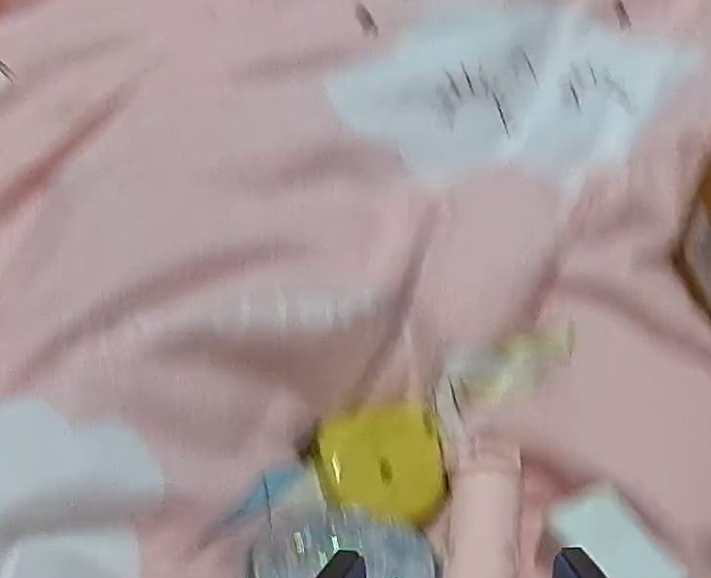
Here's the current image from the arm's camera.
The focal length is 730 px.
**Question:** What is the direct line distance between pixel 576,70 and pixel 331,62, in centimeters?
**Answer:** 16.4 centimeters

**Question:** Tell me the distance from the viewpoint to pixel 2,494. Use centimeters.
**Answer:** 24.1 centimeters

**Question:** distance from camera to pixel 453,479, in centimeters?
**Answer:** 29.9 centimeters

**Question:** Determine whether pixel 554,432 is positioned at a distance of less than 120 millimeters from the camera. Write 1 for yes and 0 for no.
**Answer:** 0

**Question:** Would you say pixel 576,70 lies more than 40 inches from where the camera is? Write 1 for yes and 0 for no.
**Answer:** 0

